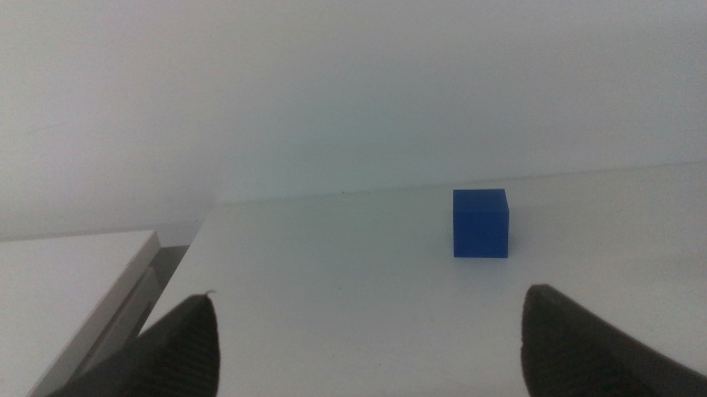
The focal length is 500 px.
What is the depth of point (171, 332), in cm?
9.5
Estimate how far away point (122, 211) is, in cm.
68.3
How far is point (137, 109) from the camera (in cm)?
62.3
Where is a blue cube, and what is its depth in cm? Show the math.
Location: (479, 204)
Edges: (481, 190), (481, 257)
Span in the image = 257 - 190 = 67 px
True span ≈ 6.8 cm
Distance from the camera = focal length * true span / span in the image = 500 * 6.8 / 67 = 50.7 cm
